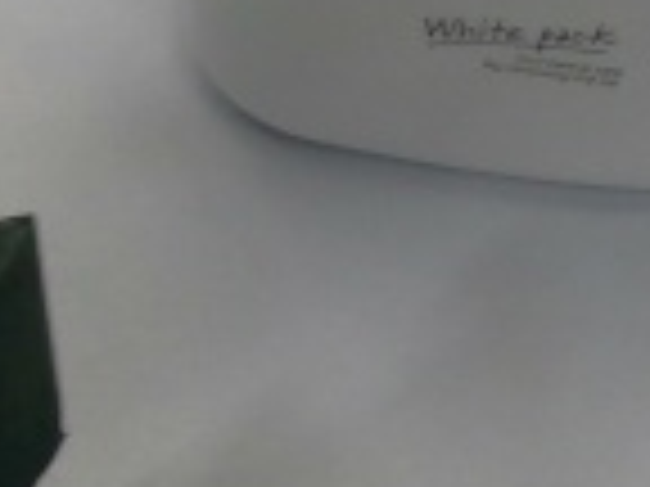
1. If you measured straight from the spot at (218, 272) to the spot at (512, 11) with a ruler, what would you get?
5.8 cm
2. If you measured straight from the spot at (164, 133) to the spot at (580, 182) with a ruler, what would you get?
6.9 cm
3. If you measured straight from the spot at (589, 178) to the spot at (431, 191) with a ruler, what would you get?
2.6 cm
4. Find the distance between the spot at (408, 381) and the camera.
14.5 cm
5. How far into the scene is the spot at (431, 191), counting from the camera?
16.5 cm
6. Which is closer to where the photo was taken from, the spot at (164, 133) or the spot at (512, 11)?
the spot at (512, 11)
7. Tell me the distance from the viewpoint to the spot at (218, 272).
15.2 cm
